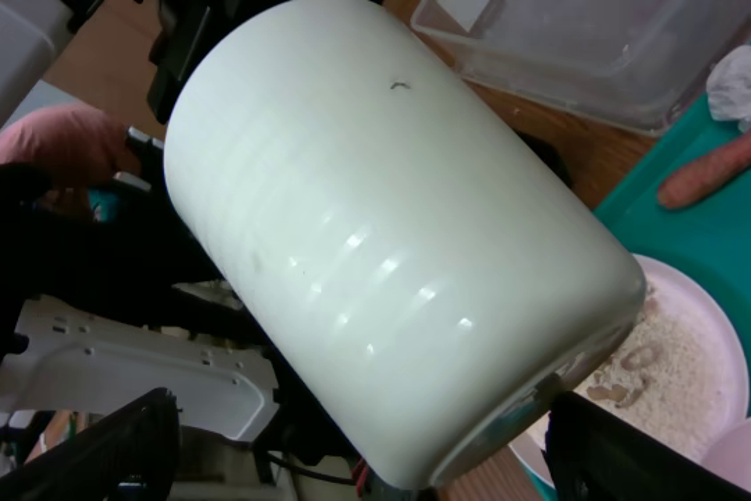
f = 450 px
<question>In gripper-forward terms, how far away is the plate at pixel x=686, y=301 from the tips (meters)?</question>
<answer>0.20</answer>
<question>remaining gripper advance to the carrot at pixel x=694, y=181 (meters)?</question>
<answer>0.25</answer>
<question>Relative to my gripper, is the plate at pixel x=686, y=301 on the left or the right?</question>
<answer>right</answer>
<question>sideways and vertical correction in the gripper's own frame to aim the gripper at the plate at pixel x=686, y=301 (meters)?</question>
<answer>0.23 to the right and 0.09 down</answer>
